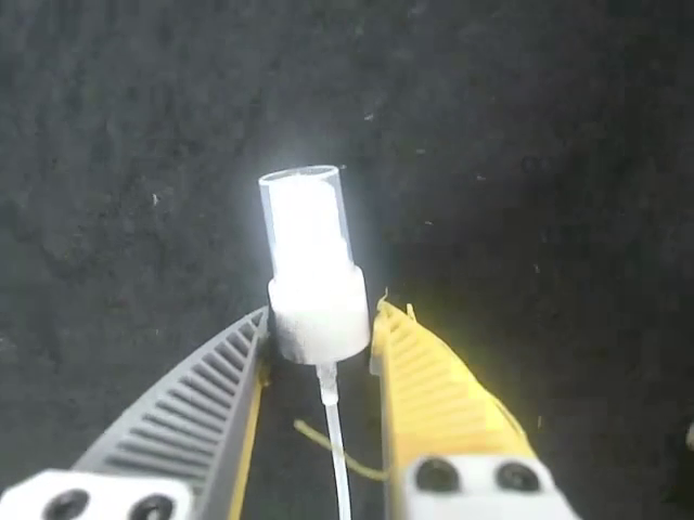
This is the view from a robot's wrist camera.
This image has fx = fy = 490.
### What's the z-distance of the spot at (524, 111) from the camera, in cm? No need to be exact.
~13 cm

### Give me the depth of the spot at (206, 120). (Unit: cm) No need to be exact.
~13 cm

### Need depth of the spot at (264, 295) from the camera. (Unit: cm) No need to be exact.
~15 cm

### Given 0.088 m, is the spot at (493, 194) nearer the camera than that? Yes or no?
no

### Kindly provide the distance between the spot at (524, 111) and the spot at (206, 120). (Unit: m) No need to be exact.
~0.08 m

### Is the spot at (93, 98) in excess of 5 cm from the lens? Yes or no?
yes

